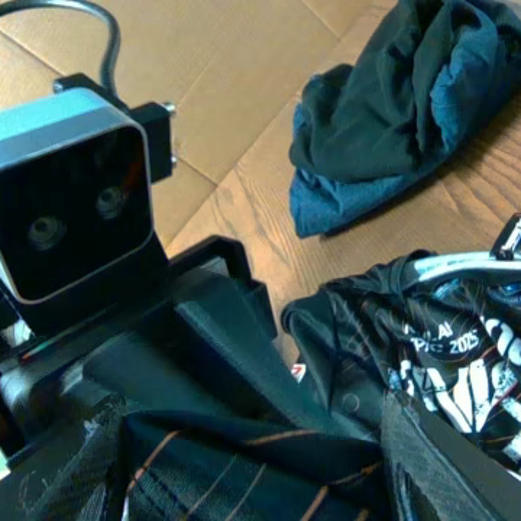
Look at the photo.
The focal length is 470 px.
The lateral move that lines the hand up with the navy cloth at (390, 115) is 13.7 centimetres right.
The approach depth from the fingertips to the navy cloth at (390, 115) is about 42.2 centimetres.
